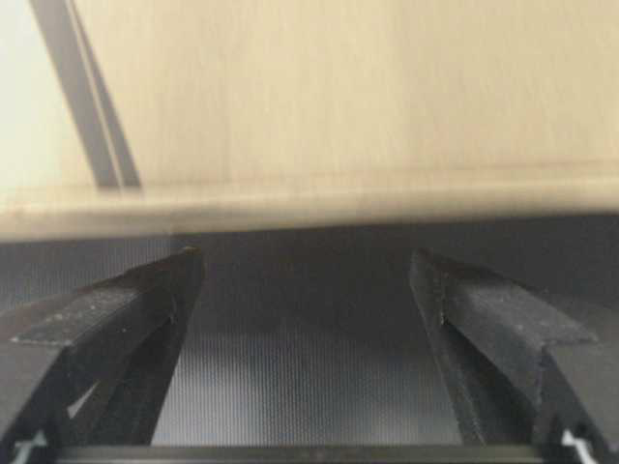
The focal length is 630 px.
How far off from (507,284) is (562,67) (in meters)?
0.046

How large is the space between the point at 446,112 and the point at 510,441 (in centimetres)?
6.5

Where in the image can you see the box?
(338, 207)

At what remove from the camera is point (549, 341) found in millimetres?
88

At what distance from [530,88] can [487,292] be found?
0.146 ft

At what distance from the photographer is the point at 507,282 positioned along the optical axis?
0.391 ft

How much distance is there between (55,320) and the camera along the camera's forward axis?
9.8cm

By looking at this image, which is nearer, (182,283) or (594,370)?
(594,370)

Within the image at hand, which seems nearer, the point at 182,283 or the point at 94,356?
the point at 94,356

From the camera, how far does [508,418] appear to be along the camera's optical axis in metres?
0.118

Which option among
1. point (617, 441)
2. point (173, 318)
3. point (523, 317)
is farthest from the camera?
point (173, 318)

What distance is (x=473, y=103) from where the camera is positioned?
128 mm

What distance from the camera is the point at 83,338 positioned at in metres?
0.092

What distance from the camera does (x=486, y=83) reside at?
12.8 cm

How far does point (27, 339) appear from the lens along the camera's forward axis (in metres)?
0.089

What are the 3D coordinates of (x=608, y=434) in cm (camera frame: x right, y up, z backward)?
(3.7, -2.3, -7.6)

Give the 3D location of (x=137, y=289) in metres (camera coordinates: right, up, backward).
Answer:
(-0.031, -0.009, -0.116)
